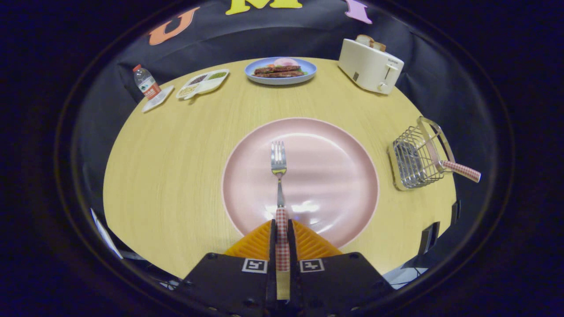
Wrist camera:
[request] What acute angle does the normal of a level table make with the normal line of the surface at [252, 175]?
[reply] 6°
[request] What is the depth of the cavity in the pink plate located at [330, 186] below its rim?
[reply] 0.021 meters
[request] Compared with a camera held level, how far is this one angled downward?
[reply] 63°
